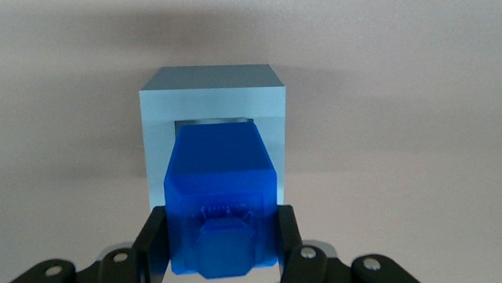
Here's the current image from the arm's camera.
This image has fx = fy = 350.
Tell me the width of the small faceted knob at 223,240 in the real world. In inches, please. 0.8in
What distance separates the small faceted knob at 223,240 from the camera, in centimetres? 13.1cm
